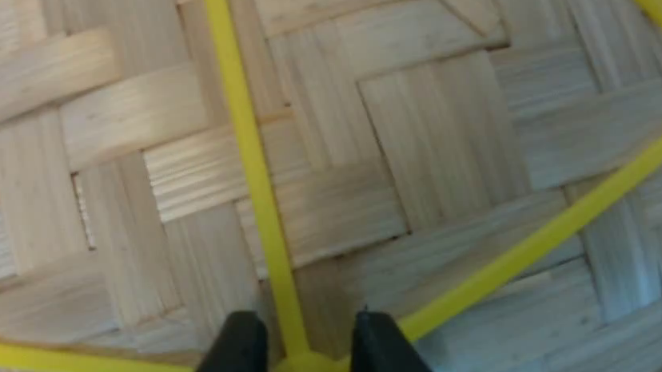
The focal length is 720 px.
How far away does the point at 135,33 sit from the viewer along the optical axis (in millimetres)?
135

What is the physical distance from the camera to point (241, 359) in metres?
0.10

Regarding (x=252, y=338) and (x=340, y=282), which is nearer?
(x=252, y=338)

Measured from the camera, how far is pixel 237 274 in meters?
0.12

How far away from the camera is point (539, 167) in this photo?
0.14 meters

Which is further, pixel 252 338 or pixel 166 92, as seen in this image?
pixel 166 92

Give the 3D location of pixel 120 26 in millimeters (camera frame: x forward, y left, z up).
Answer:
(135, 40, 30)

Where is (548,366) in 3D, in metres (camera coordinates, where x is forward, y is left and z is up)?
(0.125, -0.037, -0.031)

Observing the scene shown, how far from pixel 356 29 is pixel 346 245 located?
1.60 inches

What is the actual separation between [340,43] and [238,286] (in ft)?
0.16

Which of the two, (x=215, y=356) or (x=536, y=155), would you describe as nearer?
(x=215, y=356)

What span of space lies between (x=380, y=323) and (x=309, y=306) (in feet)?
0.05

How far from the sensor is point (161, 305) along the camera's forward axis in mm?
126

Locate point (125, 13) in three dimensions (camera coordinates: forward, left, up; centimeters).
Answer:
(13.5, 3.9, 3.3)

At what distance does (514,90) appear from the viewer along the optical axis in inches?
5.37

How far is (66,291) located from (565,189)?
0.303ft

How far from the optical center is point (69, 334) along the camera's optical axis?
0.13m

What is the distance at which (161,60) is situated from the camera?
0.13m

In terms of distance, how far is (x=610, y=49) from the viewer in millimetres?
139

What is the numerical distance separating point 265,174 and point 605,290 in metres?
0.06
